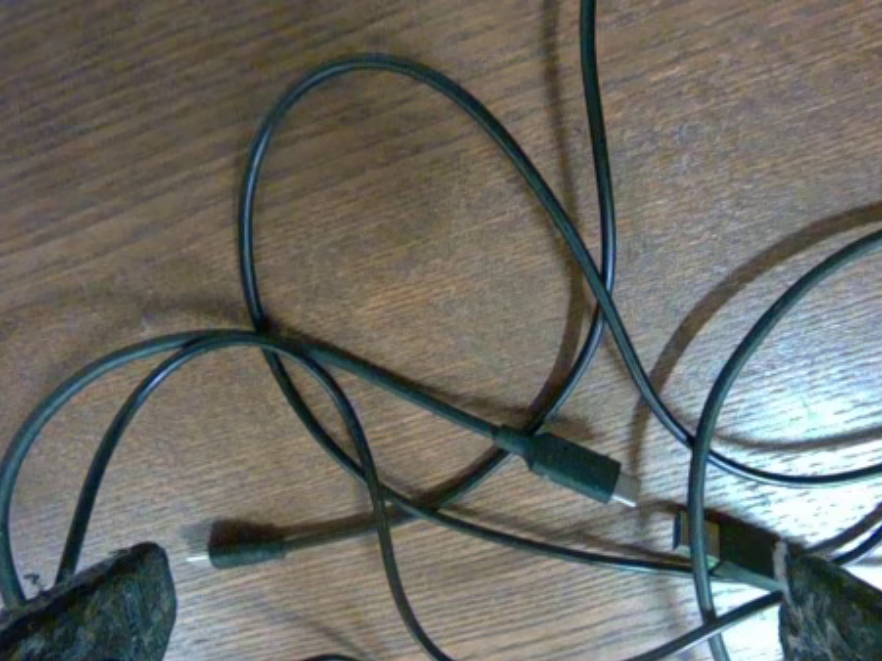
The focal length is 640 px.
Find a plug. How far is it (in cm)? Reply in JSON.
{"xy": [577, 468], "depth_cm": 17.4}
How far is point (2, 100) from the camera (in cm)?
16.4
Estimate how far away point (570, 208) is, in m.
0.166
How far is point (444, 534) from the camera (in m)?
0.193
